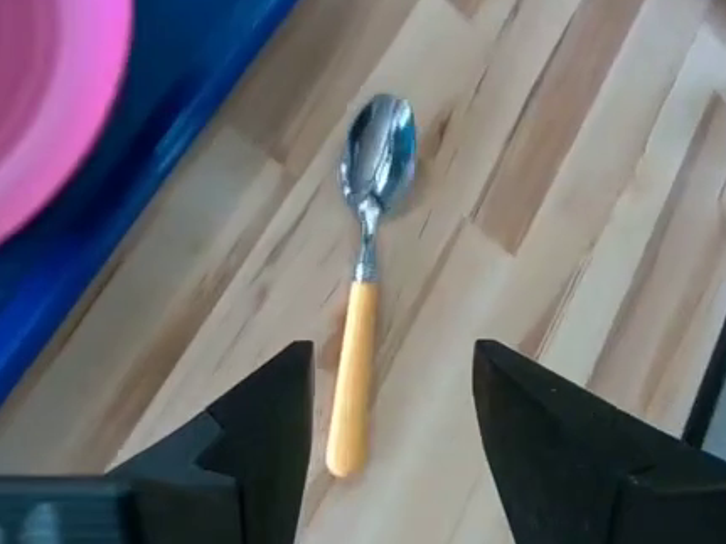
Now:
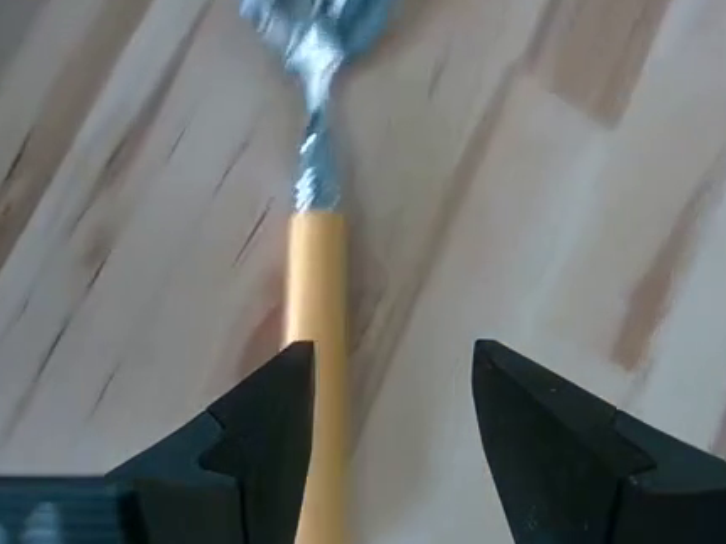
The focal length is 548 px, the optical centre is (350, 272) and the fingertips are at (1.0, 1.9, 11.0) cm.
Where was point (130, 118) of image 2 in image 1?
[282, 234]
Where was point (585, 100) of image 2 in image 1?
[499, 238]
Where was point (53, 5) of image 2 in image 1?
[257, 180]
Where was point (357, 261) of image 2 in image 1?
[380, 309]
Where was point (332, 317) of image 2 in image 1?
[366, 336]
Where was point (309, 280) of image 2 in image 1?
[356, 316]
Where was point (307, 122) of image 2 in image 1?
[363, 241]
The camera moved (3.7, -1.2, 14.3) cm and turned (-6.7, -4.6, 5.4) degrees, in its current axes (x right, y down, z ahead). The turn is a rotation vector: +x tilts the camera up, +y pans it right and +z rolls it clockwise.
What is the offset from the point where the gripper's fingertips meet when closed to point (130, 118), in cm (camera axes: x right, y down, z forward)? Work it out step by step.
Same point in image 1: (282, 234)
Lens distortion: small
With the camera's turn undone = (282, 234) rotated by (6.7, 4.6, -5.4) degrees = (319, 174)
Shift in x = 319 − 130 = 189 px
Pixels from centre = 319 − 350 = -31 px
Depth = (focal length × move right − pixels from centre × move ahead) ÷ shift = (548 × 3.7 − (-31) × 14.3) ÷ 189 = (2027.6 − (-443.3)) ÷ 189 = 2470.9 ÷ 189 = 13.1 cm
Right of the camera = (x − centre x) × depth ÷ focal length = (130 − 350) × 13.1 ÷ 548 = -5.3 cm
Down from the camera = (y − centre y) × depth ÷ focal length = (118 − 272) × 13.1 ÷ 548 = -3.7 cm
From the fingertips = (right, down, depth) − fingertips = (-5.3, -3.7, 13.1) − (1.0, 1.9, 11.0) = (-6.3, -5.6, 2.1) cm
If I closed now, would that point be between the fingertips? no
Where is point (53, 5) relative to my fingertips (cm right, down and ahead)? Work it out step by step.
Same point in image 1: (257, 180)
Lens distortion: small
With the camera's turn undone = (257, 180) rotated by (6.7, 4.6, -5.4) degrees = (289, 121)
Shift in x = 289 − 53 = 236 px
Pixels from centre = 289 − 350 = -61 px
Depth = (focal length × move right − pixels from centre × move ahead) ÷ shift = (548 × 3.7 − (-61) × 14.3) ÷ 236 = (2027.6 − (-872.3)) ÷ 236 = 2899.9 ÷ 236 = 12.3 cm
Right of the camera ≈ -6.8 cm
Down from the camera ≈ -6.1 cm
From the fingertips = (right, down, depth) − fingertips = (-6.8, -6.1, 12.3) − (1.0, 1.9, 11.0) = (-7.8, -8.0, 1.3) cm
If I closed now, would that point be between the fingertips? no
